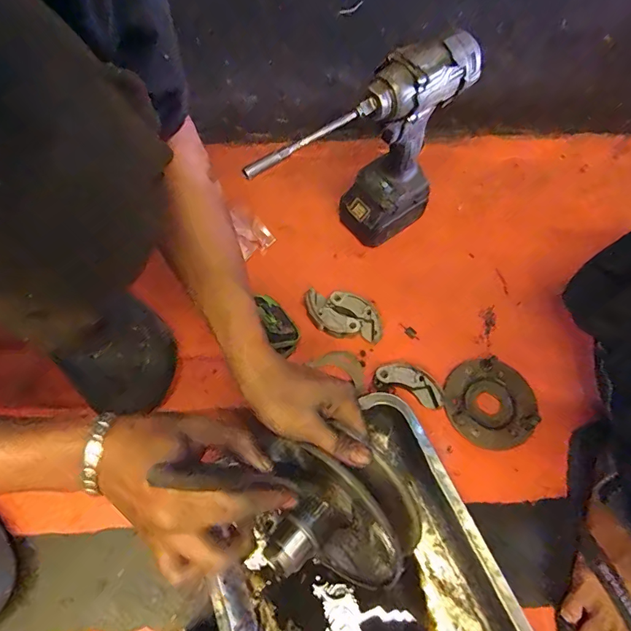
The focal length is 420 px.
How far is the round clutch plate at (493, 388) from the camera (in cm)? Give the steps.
Opposite edges: (442, 402), (537, 402)
Real size across the line of sight ~ 11.4 cm
Size in the image = 537 - 442 = 95 px
Distance from the camera = focal length * real size / size in the image = 420 * 11.4 / 95 = 50.4 cm
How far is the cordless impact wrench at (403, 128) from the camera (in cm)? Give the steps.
Opposite edges: (243, 174), (477, 41)
Real size across the line of sight ~ 32.1 cm
Size in the image = sqrt((477 - 243)**2 + (174 - 41)**2) = 269 px
Distance from the camera = focal length * real size / size in the image = 420 * 32.1 / 269 = 50.1 cm
